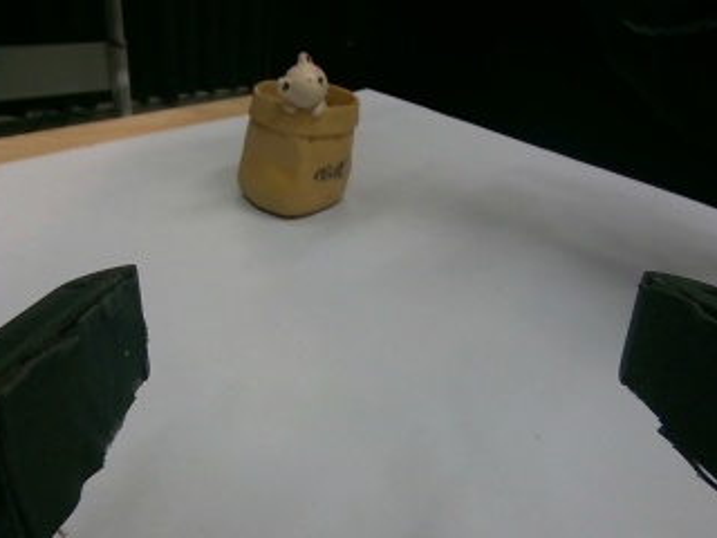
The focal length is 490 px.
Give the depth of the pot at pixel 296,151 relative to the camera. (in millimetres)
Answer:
It's roughly 317mm from the lens.
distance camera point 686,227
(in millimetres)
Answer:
Roughly 455mm.
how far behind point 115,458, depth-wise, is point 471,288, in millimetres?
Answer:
Looks like 137mm.
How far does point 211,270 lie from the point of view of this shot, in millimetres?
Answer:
The camera is 278mm from point 211,270.
